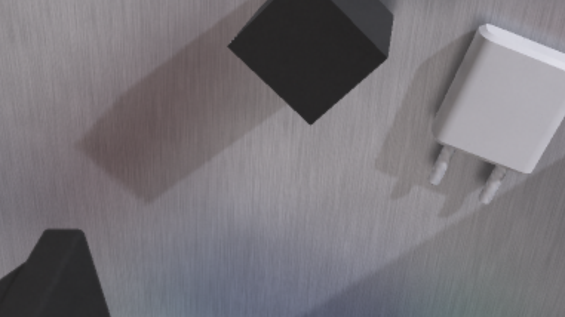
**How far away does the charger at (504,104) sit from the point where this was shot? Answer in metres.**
0.193 metres

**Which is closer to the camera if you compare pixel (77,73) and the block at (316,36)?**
The block at (316,36)

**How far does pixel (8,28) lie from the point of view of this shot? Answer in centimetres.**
23.0 centimetres

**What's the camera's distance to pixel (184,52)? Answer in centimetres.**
22.2 centimetres

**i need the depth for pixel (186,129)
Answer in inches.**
9.3 inches

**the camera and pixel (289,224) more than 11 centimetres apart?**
Yes

